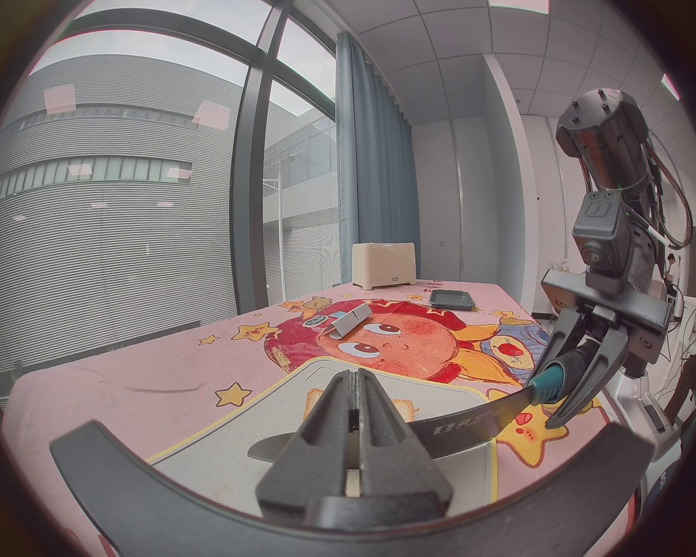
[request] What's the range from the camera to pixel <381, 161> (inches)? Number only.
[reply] 57.4
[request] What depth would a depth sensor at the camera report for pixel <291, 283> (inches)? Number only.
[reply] 41.8
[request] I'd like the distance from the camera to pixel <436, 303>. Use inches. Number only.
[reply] 15.9
